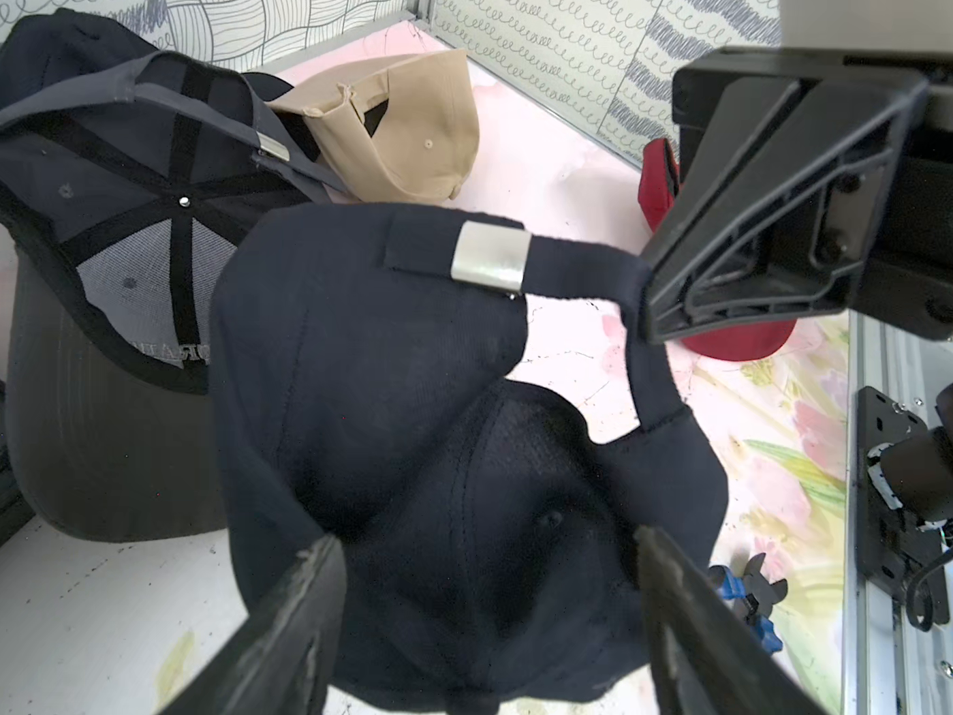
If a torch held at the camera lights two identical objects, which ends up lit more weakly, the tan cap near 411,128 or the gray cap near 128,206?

the tan cap

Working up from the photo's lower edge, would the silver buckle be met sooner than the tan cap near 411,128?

yes

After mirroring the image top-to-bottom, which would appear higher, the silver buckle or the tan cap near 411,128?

the silver buckle

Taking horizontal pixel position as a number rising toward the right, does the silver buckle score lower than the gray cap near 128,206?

no

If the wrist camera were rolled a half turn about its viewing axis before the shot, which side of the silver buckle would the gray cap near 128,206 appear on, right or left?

right

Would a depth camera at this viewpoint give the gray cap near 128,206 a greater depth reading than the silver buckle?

yes

